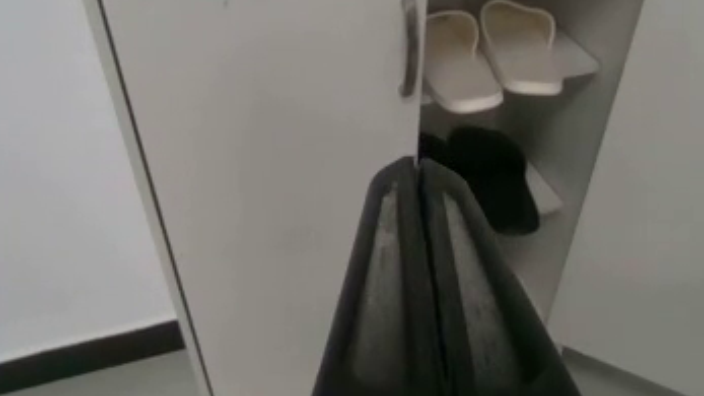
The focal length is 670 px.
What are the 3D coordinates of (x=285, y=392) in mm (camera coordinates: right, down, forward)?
(-72, 208, 708)

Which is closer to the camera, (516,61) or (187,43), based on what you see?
(187,43)

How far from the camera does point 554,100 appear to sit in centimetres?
72.6

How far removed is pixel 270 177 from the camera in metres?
0.512

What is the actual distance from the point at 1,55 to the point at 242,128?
1.039 ft

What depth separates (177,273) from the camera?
54.1 cm

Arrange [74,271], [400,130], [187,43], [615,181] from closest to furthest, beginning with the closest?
1. [187,43]
2. [400,130]
3. [615,181]
4. [74,271]

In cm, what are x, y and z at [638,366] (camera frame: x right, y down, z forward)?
(33.7, 19.9, 77.8)

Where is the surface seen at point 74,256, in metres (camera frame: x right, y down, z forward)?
(-0.341, 0.072, 0.818)

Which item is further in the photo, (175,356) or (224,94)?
(175,356)

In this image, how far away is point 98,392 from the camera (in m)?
0.925

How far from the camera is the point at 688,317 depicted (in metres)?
0.697

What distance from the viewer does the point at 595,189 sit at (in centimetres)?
66.0

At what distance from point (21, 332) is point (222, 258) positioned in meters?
0.473

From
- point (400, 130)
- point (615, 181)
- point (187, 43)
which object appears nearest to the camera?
point (187, 43)

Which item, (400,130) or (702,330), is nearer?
(400,130)

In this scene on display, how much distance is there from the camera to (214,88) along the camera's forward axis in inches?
17.63

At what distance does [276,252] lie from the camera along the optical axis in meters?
0.567

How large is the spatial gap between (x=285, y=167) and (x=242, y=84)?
3.24 inches

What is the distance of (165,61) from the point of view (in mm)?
423

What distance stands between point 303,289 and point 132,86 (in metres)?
0.259

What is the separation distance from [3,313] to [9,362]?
3.63 inches

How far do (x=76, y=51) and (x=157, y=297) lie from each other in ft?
1.208
